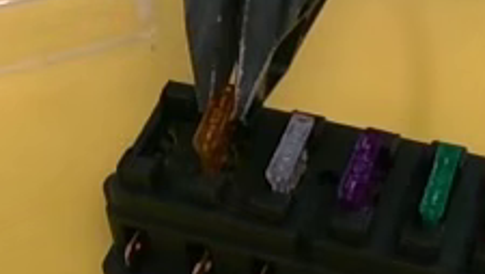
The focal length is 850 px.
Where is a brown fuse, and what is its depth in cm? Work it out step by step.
Position in the image: (216, 126)
Edge pixels: (205, 171), (222, 89)
Size in the image = sqrt((222 - 205)^2 + (171 - 89)^2) = 84 px
Real size: about 1.7 cm
Distance = focal length * real size / size in the image = 850 * 1.7 / 84 = 17.2 cm
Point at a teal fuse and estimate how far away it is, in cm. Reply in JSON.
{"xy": [445, 154], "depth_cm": 17.5}
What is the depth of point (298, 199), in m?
0.173
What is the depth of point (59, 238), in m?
0.202
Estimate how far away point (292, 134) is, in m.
0.175
